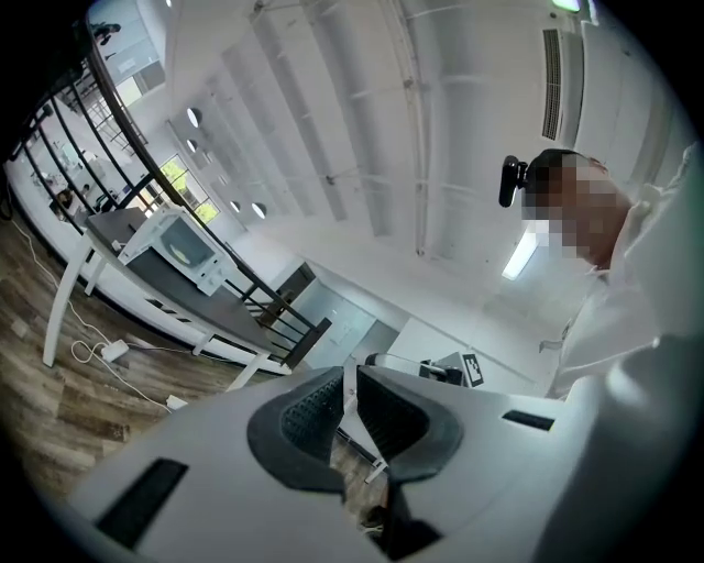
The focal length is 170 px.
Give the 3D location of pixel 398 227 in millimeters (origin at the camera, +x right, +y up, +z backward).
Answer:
(1039, 1253, -3437)

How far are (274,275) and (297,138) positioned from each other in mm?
3656

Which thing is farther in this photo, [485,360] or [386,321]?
[386,321]

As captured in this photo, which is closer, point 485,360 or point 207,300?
point 207,300

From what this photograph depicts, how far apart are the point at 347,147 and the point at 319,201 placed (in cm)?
190.2

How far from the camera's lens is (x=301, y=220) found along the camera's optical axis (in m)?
5.388

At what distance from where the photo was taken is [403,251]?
139.58 inches

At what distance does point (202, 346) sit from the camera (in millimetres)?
1268

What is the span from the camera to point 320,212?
15.694 ft

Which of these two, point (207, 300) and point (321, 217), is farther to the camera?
point (321, 217)

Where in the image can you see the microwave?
(177, 247)

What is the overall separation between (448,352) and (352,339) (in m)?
2.952

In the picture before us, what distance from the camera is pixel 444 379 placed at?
204 millimetres

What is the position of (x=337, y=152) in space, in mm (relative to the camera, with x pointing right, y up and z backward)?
(-288, 2796, -2969)

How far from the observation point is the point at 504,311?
2236mm

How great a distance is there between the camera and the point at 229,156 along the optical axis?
4510 millimetres

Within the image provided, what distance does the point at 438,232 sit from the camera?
2677 mm

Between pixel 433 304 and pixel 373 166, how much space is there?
2.747m
